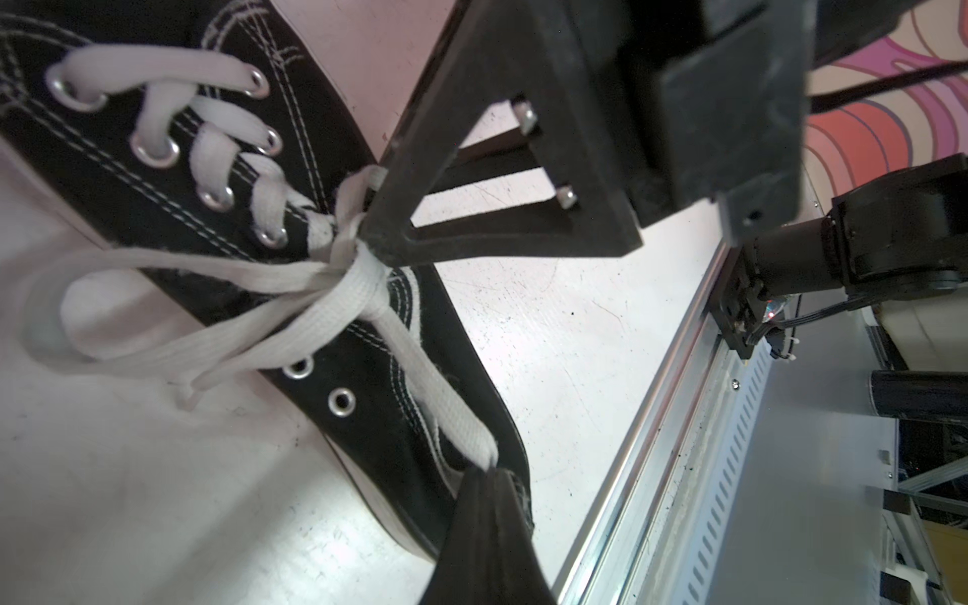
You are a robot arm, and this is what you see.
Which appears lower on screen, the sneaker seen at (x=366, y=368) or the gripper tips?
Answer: The gripper tips
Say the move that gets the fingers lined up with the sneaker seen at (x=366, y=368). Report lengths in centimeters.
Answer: Left: 4.0 cm; up: 1.6 cm
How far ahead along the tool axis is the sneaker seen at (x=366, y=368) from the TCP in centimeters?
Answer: Roughly 2.9 cm
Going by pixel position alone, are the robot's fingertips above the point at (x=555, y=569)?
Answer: Yes
